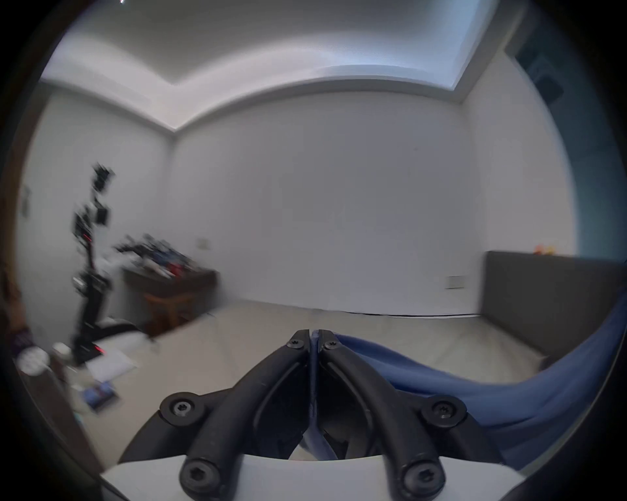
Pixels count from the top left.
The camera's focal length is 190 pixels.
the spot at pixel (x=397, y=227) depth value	47.6in
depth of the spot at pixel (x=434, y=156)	43.2in
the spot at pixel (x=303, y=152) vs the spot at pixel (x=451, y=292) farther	the spot at pixel (x=303, y=152)
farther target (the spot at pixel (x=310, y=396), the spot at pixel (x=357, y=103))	the spot at pixel (x=357, y=103)
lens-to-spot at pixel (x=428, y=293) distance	45.6in
